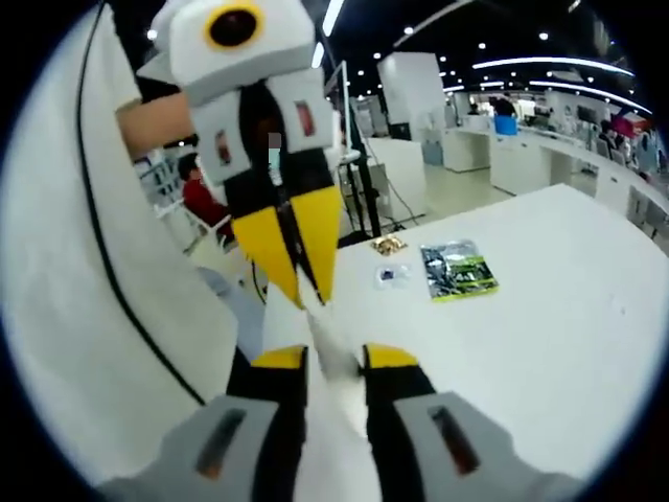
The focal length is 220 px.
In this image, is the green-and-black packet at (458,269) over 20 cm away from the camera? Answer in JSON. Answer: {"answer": true}
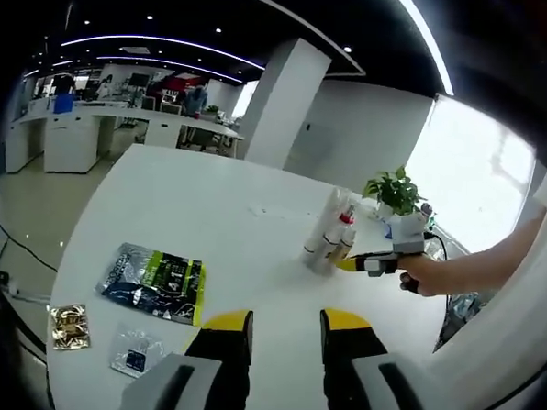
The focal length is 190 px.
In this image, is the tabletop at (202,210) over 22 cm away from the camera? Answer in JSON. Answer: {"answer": true}
